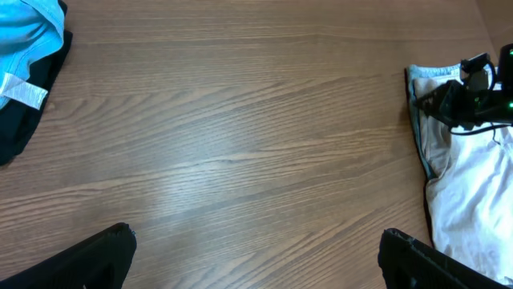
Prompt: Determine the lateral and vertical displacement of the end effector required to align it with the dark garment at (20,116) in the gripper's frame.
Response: Left by 28.6 cm; down by 3.4 cm.

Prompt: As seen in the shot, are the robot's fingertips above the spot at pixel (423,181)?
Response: No.

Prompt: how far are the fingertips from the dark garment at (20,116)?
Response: 36.4 cm.

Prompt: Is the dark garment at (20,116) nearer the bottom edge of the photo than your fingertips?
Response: No.

